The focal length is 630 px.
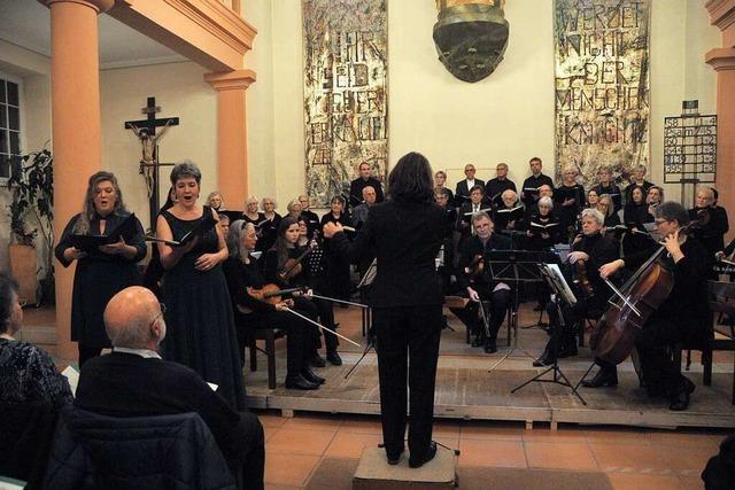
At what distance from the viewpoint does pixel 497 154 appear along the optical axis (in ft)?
34.4

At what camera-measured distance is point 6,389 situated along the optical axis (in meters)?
2.04

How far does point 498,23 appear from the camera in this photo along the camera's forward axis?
31.8ft

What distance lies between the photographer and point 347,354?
571 centimetres

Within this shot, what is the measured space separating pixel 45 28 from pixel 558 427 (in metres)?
8.40

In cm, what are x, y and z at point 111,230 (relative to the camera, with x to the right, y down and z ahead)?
(-158, -9, 391)

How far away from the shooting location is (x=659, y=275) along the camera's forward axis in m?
3.99

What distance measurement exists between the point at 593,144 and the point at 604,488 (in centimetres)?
771

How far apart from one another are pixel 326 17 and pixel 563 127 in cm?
441

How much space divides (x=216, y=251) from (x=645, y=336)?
2810 mm

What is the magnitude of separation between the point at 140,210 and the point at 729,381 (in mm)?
9502

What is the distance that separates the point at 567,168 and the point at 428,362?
25.9 ft

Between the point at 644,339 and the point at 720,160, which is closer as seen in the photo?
the point at 644,339

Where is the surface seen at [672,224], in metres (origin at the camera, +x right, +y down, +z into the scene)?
(1.99, -0.13, 4.12)

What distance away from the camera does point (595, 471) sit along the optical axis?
344cm

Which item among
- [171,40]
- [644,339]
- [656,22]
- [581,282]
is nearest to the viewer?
[644,339]

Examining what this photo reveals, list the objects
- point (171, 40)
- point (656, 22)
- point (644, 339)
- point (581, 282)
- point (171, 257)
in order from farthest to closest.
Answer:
1. point (656, 22)
2. point (171, 40)
3. point (581, 282)
4. point (644, 339)
5. point (171, 257)

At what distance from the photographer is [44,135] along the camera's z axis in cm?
994

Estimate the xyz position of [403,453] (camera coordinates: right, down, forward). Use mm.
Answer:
(183, 1057, 3191)

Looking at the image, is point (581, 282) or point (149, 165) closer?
point (581, 282)

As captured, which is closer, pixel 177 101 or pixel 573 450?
pixel 573 450

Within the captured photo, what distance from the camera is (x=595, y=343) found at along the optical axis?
434 centimetres

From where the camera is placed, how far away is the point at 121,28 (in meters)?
9.31
